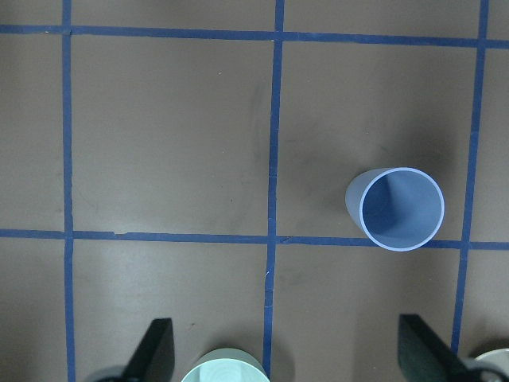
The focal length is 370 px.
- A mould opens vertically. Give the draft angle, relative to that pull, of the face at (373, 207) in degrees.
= 85
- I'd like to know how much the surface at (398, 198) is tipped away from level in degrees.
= 82
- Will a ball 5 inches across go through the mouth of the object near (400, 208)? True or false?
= False
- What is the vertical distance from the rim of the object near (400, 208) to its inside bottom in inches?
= 4
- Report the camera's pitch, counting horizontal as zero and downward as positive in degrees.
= 83
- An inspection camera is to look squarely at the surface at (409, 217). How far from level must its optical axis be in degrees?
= 4
